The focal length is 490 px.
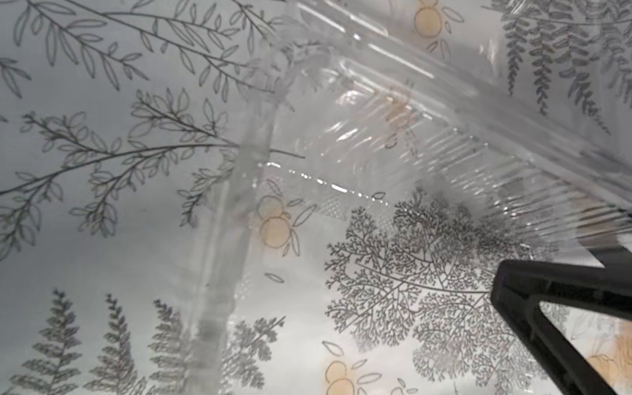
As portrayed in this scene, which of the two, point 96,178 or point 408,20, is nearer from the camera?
point 96,178

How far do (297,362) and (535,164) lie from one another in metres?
0.13

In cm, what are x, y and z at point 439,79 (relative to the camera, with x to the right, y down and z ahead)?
(4.9, -4.3, 19.0)

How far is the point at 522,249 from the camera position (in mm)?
210

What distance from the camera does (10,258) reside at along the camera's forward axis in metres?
0.14

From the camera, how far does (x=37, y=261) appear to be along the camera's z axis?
13.8cm

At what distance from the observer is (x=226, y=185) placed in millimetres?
158

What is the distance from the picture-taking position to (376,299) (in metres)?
0.18

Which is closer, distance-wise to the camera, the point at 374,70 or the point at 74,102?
the point at 74,102

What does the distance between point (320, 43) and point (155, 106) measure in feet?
0.19

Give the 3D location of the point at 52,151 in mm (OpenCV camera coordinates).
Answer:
(-69, -11, 139)

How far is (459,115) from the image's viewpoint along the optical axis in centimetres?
19.4

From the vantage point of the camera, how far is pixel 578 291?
132mm

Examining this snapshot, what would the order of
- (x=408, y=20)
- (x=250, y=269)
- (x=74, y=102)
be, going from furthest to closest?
1. (x=408, y=20)
2. (x=250, y=269)
3. (x=74, y=102)

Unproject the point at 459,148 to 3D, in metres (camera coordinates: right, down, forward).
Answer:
(0.059, -0.018, 0.195)

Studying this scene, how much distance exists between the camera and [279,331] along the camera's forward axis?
0.544 ft

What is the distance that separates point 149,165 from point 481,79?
13.1 cm

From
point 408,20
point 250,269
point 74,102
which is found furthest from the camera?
point 408,20

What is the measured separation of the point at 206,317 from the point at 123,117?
0.198 ft

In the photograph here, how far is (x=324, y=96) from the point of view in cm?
17.1

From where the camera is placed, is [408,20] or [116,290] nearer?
[116,290]

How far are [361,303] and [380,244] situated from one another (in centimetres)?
2.1

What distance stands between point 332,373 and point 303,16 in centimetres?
11.6
